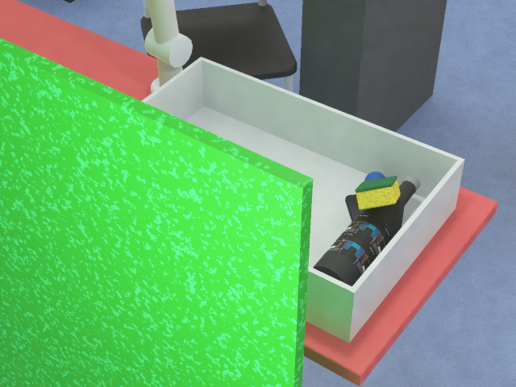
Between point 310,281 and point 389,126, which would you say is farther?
point 389,126

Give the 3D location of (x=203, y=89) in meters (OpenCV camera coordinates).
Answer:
(-0.116, -0.222, 1.992)

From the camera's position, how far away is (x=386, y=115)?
320.4cm

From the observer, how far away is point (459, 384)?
2.50 metres

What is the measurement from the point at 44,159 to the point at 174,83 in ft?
2.16

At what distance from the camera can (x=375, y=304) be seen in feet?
5.15

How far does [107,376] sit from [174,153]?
577 millimetres

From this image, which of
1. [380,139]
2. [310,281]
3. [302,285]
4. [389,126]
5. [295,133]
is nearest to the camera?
[302,285]

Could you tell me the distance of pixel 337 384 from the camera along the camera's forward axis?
2.50 metres

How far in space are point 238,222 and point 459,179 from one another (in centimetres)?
74.8

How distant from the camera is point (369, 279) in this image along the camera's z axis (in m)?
1.49

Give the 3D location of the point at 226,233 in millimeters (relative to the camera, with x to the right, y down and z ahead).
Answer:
(-38, 47, 1112)

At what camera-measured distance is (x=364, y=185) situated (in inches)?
63.64

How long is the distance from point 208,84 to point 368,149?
0.39 meters

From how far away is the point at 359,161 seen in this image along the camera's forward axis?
1842 mm

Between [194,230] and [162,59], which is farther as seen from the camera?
[162,59]

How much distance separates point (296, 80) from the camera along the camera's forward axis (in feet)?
11.78
